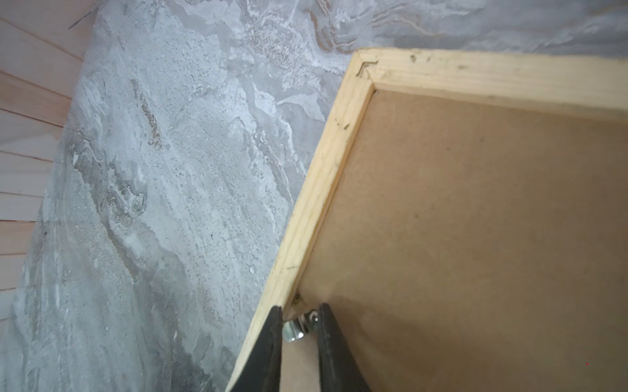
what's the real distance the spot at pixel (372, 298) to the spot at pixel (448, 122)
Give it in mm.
74 mm.
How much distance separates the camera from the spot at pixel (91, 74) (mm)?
343 mm.
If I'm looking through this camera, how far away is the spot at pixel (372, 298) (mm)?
92 mm.
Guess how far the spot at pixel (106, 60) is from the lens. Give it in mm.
317 mm.
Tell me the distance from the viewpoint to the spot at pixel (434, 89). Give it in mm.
86 mm.
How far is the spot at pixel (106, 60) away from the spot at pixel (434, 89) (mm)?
428 mm.
